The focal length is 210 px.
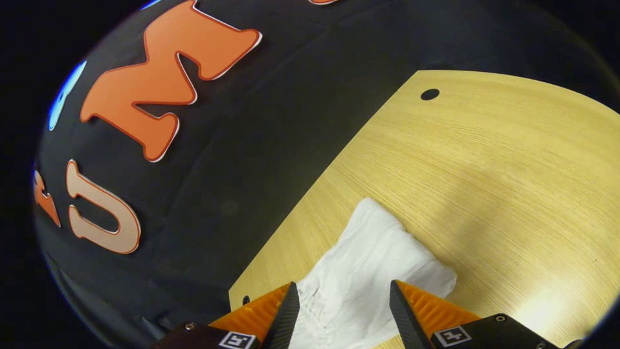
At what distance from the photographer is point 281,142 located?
0.477 meters

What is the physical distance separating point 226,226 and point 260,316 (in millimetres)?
471

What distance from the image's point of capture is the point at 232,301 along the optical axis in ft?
1.810

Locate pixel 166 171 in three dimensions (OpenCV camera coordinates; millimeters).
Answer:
(-316, -17, 373)

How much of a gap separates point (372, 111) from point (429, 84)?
0.629 ft

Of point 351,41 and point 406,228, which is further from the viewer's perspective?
point 351,41

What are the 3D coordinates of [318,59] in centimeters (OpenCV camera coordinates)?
(1.0, -30.2, 40.8)

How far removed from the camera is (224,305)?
64.0 cm

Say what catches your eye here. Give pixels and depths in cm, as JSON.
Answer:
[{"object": "gathered waist", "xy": [316, 302], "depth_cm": 29.7}]

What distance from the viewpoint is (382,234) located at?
29.2 cm

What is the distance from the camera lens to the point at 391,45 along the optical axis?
45.0 cm

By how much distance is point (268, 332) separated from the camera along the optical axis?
2.77 inches

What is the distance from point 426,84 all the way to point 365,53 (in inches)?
7.68

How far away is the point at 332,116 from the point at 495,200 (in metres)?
0.414

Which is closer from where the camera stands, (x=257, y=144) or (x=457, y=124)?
(x=457, y=124)

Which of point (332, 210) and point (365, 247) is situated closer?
point (365, 247)

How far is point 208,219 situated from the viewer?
0.475 metres

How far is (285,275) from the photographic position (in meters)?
0.430
